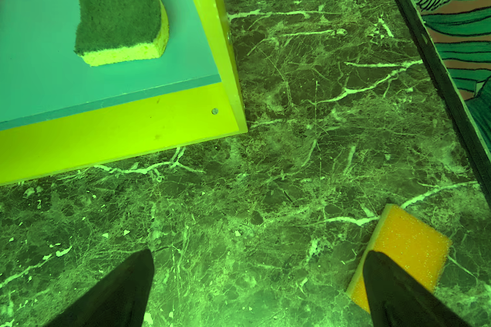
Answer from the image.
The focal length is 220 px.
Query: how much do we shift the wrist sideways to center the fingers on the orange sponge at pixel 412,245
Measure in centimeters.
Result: right 17.9 cm
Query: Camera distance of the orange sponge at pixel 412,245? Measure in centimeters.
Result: ~24.7 cm
